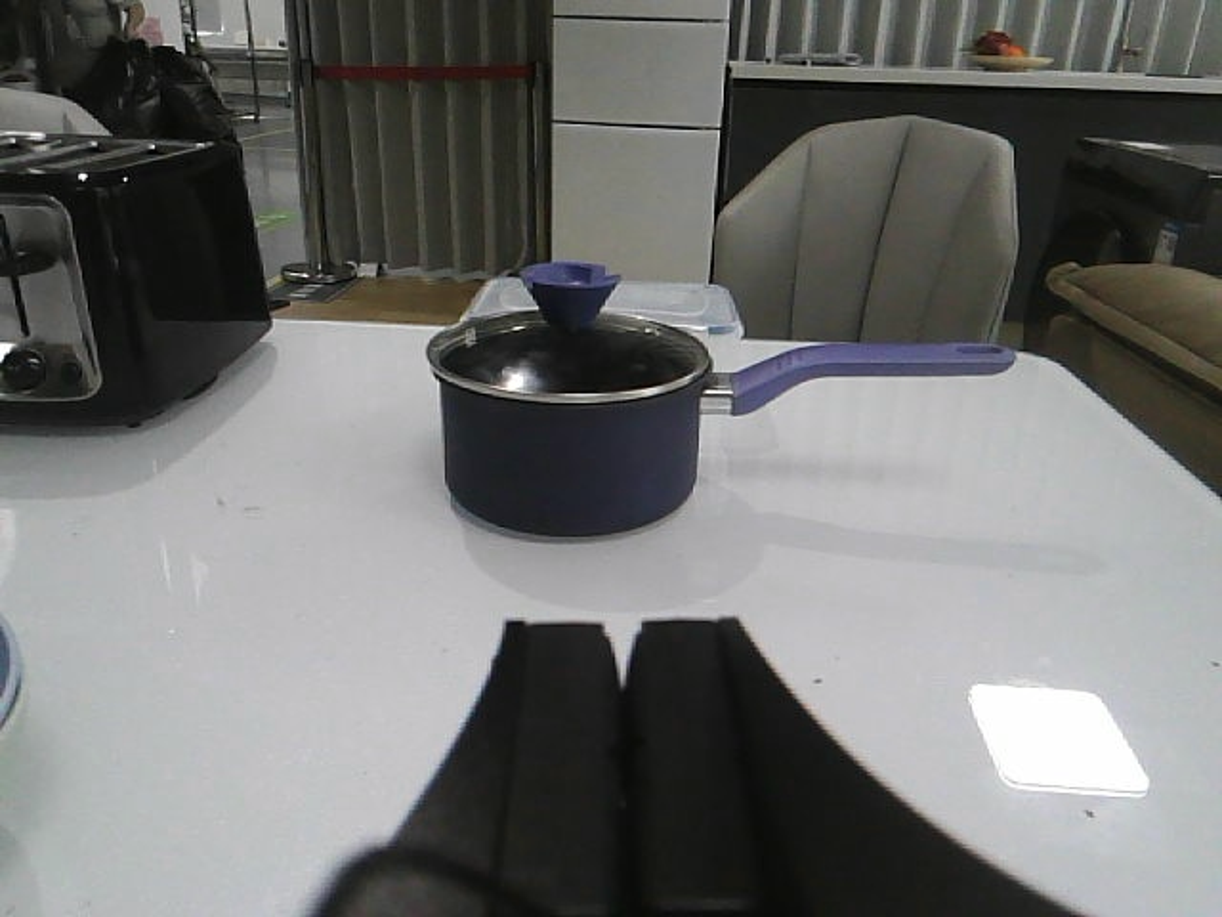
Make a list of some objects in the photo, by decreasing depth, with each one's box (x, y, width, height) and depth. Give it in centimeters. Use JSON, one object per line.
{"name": "beige chair", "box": [712, 117, 306, 225], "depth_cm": 155.3}
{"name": "brown cushion", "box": [1046, 264, 176, 131], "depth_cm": 138.3}
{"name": "black toaster", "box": [0, 134, 271, 290], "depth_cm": 63.3}
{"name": "dark blue saucepan", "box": [428, 262, 586, 275], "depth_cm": 50.6}
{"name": "white square paper", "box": [968, 684, 181, 113], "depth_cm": 40.1}

